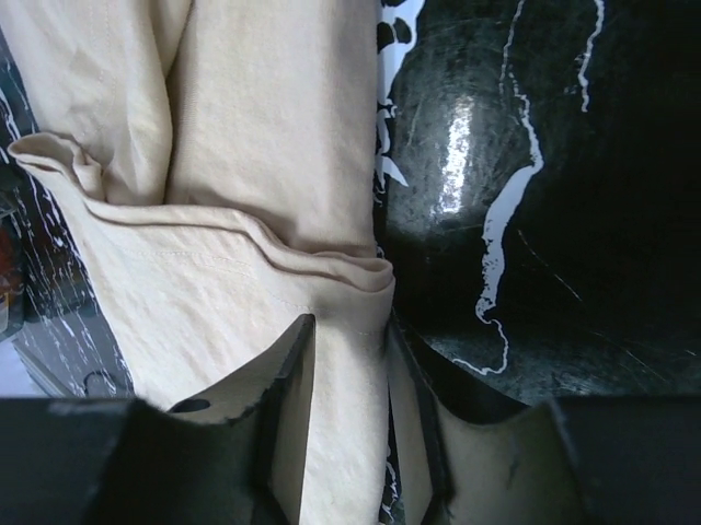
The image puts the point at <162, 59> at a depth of 155 mm.
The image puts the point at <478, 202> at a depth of 114 mm.
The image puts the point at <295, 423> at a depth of 95 mm.
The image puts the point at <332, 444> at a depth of 185 mm.
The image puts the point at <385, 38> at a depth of 111 mm.
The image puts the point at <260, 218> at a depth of 159 mm.
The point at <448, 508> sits 64 mm from the camera.
